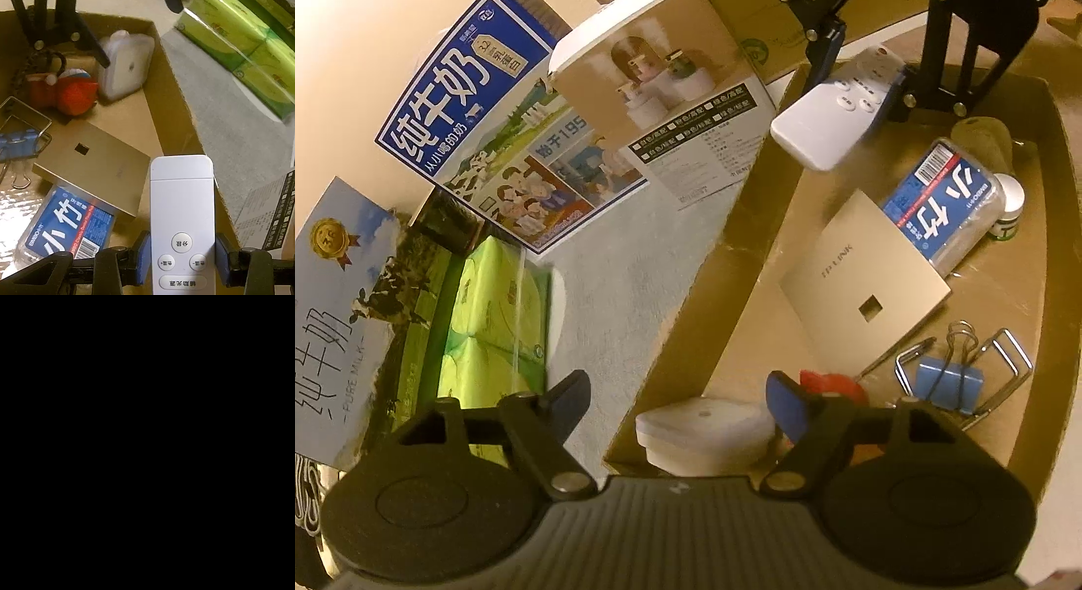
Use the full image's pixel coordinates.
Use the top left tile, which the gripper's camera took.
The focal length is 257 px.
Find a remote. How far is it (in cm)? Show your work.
Location: (182, 214)
Opposite edges: (150, 232), (215, 231)
Apparent size = sqrt((215 - 150)**2 + (232 - 231)**2) = 65 px
Physical size ~ 3.4 cm
Depth = focal length * physical size / apparent size = 257 * 3.4 / 65 = 13.4 cm
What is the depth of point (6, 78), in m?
0.205
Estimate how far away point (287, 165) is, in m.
0.396
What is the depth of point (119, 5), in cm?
33.6
